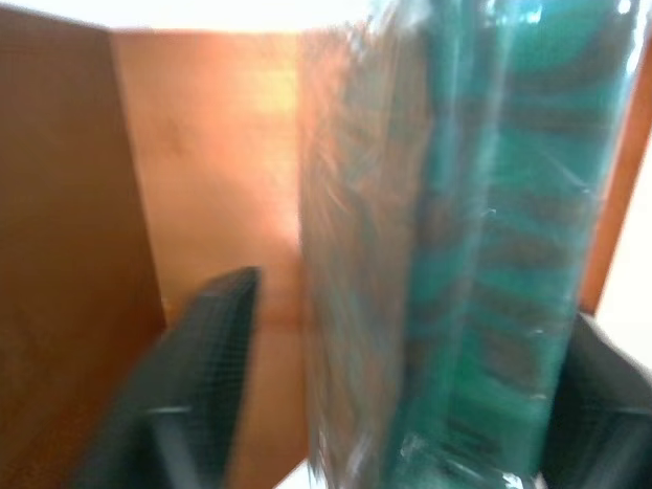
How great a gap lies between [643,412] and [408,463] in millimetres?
36

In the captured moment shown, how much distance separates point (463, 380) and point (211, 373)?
0.040 metres

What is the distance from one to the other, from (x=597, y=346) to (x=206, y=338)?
0.211 ft

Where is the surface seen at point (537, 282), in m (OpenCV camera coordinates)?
(0.032, 0.006, 0.062)

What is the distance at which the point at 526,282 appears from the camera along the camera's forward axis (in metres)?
0.062

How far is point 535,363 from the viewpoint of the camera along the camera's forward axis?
6.4 centimetres

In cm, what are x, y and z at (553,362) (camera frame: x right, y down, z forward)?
(3.6, 1.9, 6.5)

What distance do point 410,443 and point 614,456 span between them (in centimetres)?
3.0

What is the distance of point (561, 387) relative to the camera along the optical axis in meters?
0.066

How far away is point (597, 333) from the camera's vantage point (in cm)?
6.9

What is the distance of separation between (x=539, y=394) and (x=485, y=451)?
0.042ft

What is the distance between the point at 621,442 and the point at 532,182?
0.041m

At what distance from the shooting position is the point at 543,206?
60mm

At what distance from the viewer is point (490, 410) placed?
0.214 feet

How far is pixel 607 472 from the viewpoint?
6.1 centimetres

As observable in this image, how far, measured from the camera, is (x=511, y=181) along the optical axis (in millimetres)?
61

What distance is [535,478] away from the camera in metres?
0.068

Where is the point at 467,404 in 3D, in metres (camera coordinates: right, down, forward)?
(0.023, 0.026, 0.066)
